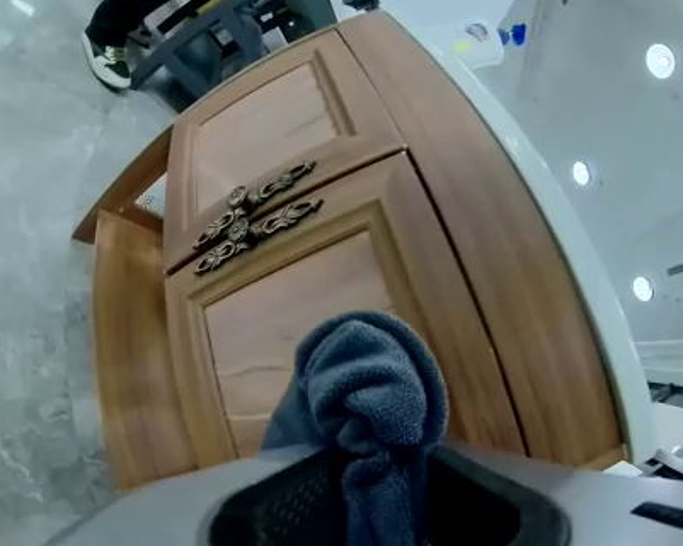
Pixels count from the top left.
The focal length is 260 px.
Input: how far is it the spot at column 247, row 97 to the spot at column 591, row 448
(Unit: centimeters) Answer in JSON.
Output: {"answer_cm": 52.1}
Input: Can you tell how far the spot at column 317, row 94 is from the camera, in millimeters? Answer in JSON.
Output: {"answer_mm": 276}
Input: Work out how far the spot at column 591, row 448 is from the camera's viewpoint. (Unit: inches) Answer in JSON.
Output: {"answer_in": 3.9}
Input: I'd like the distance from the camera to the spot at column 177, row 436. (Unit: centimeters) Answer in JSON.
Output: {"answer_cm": 40.9}
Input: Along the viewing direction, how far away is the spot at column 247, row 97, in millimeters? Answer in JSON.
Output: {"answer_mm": 325}
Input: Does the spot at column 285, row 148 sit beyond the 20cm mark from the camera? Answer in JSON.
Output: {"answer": true}
